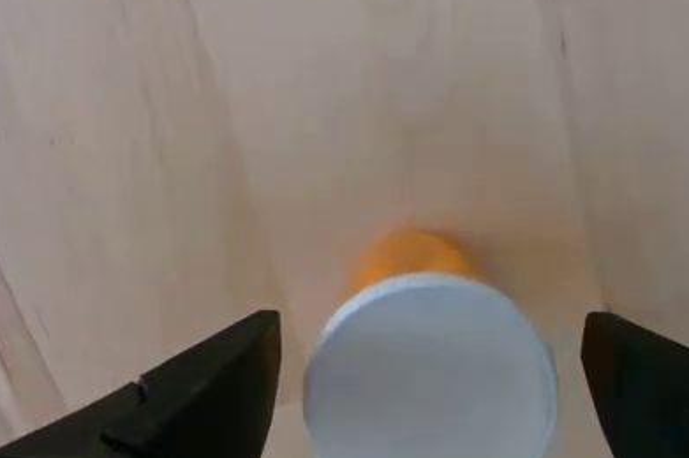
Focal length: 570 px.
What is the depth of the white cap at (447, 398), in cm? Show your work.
Physical span ≈ 4.5 cm
Opposite edges: (305, 398), (555, 398)
Apparent span = 555 - 305 = 250 px
Depth = focal length × physical span / apparent span = 570 × 4.5 / 250 = 10.3 cm
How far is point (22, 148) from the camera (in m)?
0.160
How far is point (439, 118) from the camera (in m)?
0.161
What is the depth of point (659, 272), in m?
0.172
